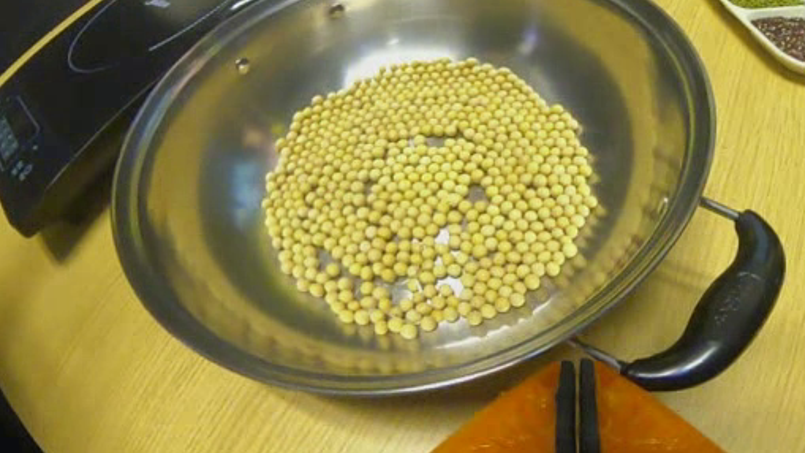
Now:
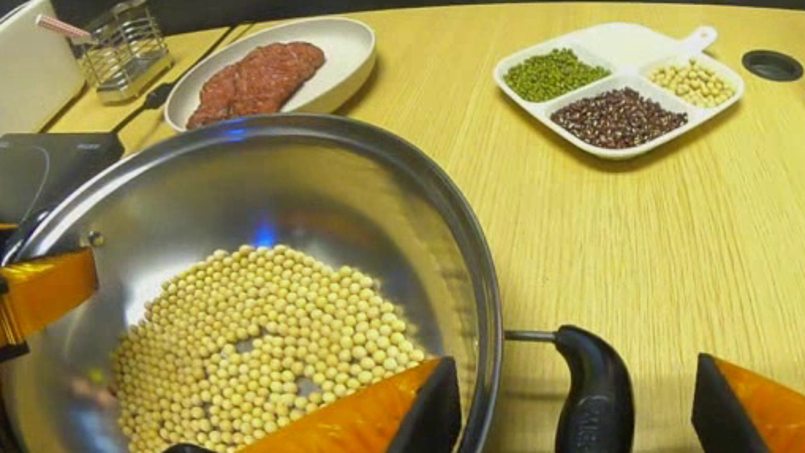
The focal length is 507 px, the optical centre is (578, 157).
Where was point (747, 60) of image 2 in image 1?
out of view
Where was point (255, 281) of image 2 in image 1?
[469, 90]
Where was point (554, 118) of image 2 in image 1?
[754, 23]
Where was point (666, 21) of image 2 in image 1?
out of view
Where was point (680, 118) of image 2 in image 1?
out of view
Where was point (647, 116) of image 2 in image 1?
out of view
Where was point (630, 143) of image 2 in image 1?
out of view
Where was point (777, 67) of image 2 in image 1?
out of view
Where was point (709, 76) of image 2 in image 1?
out of view
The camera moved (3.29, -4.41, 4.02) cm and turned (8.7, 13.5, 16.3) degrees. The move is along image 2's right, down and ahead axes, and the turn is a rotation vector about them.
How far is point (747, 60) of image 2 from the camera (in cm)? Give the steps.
Same point in image 1: out of view, so can't triangulate
Estimated depth ≈ 43.2 cm
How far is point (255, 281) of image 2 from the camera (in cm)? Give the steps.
Same point in image 1: (469, 90)
Lens distortion: too large to triangulate
Estimated depth ≈ 22.5 cm
